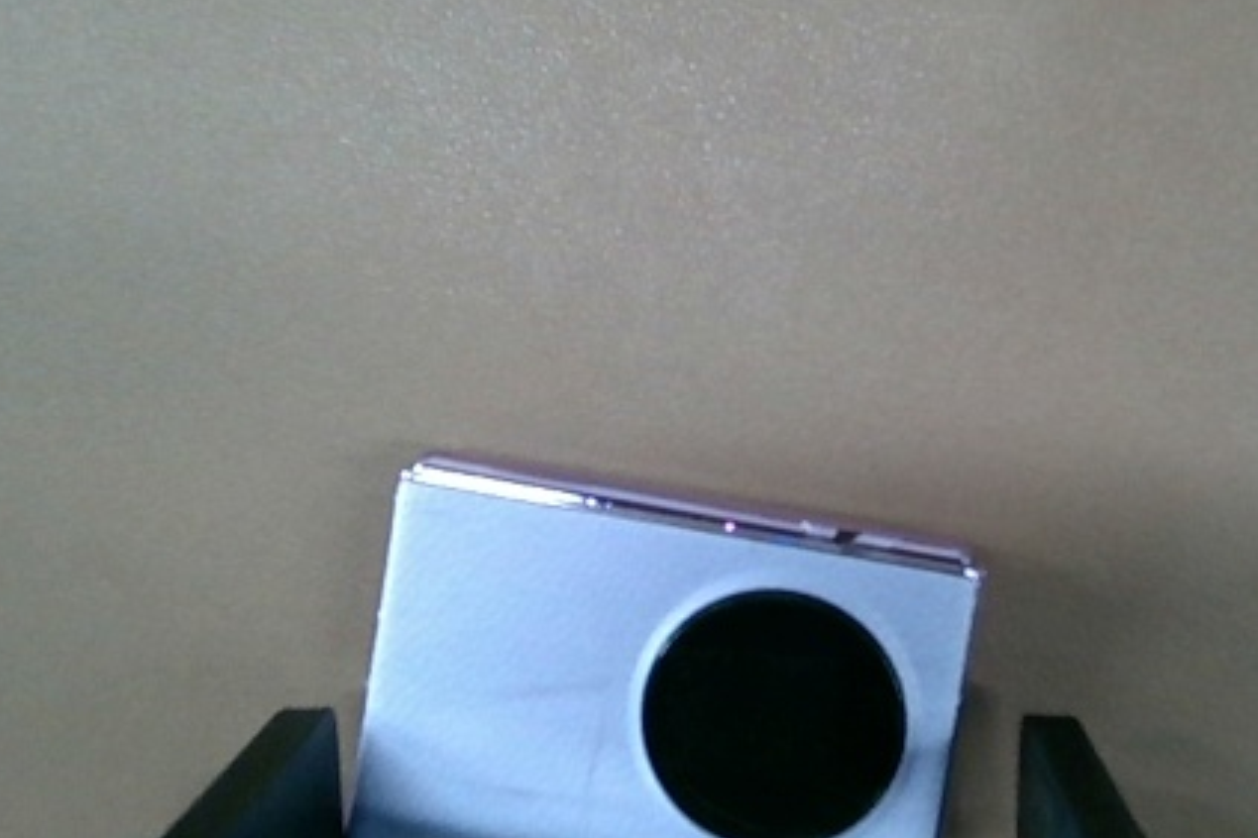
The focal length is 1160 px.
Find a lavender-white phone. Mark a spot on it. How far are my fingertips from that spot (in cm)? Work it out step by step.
Where the fingertips would meet: pixel (692, 744), depth ≈ 16.4 cm
Lavender-white phone: pixel (661, 750), depth ≈ 14.2 cm
Forward = object depth - fingertip depth = 14.2 - 16.4 = -2.2 cm
Right of the fingertips ≈ -0.2 cm
Down from the fingertips ≈ -0.7 cm
Distance = sqrt(forward^2 + right^2 + down^2) = sqrt((-2.2)^2 + (-0.2)^2 + (-0.7)^2) = 2.3 cm
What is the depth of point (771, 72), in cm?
15.9
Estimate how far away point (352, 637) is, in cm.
16.3
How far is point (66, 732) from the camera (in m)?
0.165
